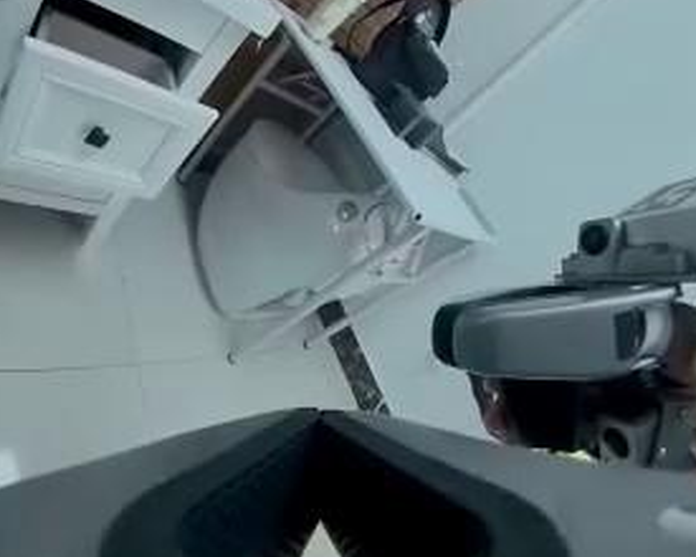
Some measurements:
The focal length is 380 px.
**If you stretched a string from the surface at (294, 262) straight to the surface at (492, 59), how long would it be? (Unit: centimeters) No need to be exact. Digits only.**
108

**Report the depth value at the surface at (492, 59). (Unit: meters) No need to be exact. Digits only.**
1.27

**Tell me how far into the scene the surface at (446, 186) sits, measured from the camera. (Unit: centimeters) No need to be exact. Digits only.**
103

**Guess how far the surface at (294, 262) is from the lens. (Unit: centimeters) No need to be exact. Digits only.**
99

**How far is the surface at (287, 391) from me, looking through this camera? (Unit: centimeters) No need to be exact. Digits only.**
122

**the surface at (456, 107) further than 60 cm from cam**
yes

